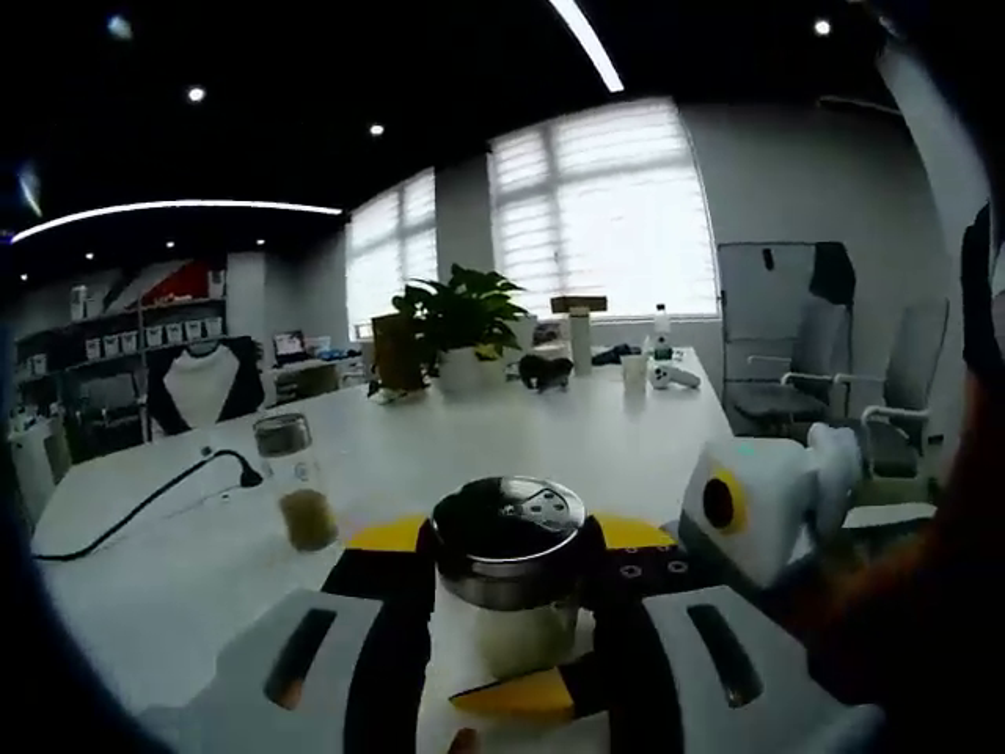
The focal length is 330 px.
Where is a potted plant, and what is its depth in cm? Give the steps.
Pixel: (454, 322)
Opposite edges: (449, 282), (497, 380)
Size in the image = sqrt((497 - 449)^2 + (380 - 282)^2) = 109 px
Actual size: about 31.4 cm
Depth = focal length * actual size / size in the image = 330 * 31.4 / 109 = 95.1 cm
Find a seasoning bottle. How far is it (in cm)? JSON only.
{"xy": [506, 522], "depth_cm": 9.7}
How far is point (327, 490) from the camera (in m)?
0.36
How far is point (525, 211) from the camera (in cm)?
249.7
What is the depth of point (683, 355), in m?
1.32
